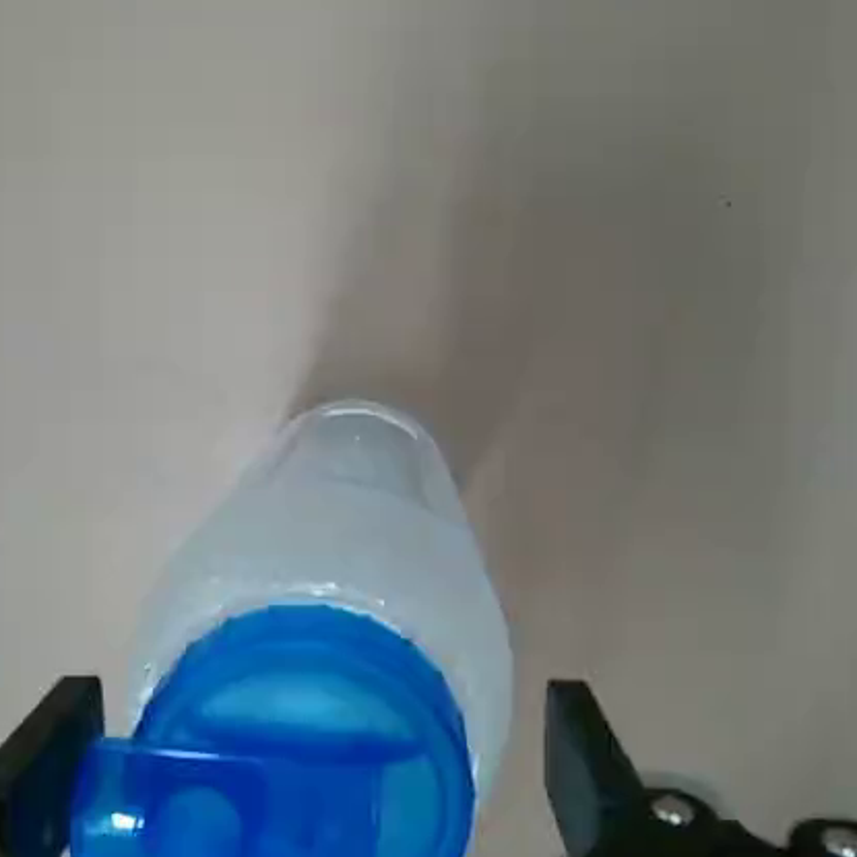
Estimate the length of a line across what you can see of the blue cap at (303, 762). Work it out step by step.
Real size ≈ 6.4 cm
Edge pixels: (83, 762), (469, 762)
Size in pixels = 469 - 83 = 386 px
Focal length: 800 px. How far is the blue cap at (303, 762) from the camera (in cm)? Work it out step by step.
Distance = focal length · real size / size in pixels = 800 · 6.4 / 386 = 13.3 cm
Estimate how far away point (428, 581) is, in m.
0.163
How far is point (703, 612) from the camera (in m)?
0.379
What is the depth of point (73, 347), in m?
0.366
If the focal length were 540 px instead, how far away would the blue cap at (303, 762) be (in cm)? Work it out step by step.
Distance = focal length · real size / size in pixels = 540 · 6.4 / 386 = 9.0 cm
